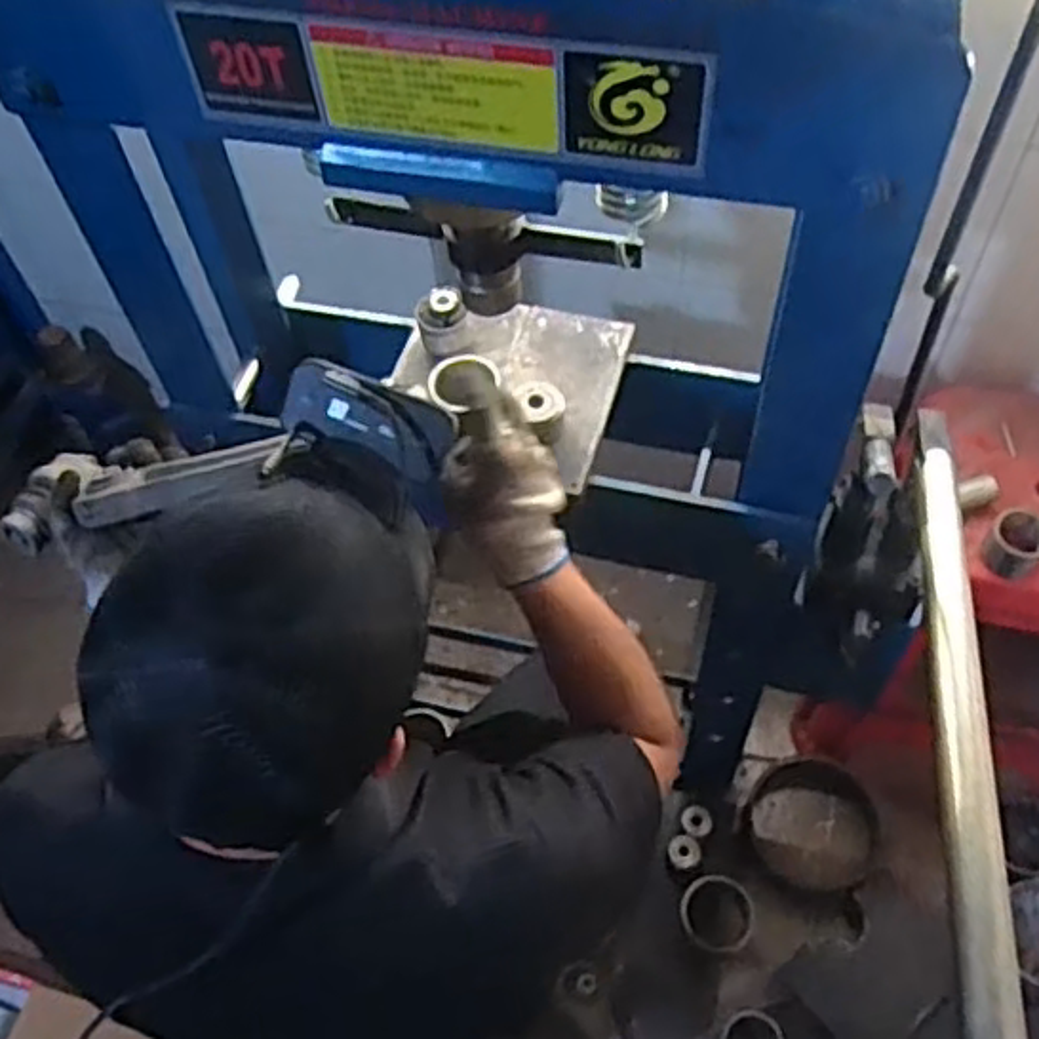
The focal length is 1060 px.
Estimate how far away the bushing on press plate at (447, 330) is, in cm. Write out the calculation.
Edge pixels: (431, 288), (456, 355)
Real size ~ 6.3 cm
Size in the image = sqrt((456 - 431)**2 + (355 - 288)**2) = 72 px
Distance = focal length * real size / size in the image = 1060 * 6.3 / 72 = 92.8 cm
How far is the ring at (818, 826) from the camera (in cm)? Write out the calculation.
Edge pixels: (741, 828), (879, 828)
Real size ~ 17.5 cm
Size in the image = 879 - 741 = 138 px
Distance = focal length * real size / size in the image = 1060 * 17.5 / 138 = 134.4 cm
